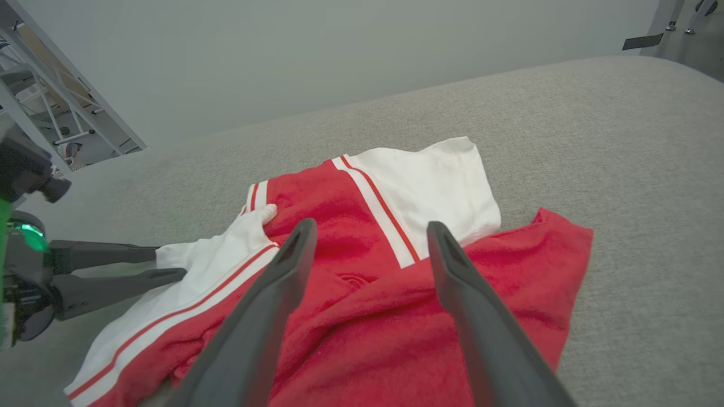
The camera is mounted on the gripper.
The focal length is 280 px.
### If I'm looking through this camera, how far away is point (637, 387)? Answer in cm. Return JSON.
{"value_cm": 12.2}

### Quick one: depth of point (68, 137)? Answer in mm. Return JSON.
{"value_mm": 1907}

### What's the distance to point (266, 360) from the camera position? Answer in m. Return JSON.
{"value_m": 0.064}

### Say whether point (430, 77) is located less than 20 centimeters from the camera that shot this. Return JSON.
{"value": false}

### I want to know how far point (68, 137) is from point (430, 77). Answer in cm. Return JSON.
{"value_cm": 263.7}

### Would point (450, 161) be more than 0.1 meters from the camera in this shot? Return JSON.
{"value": true}

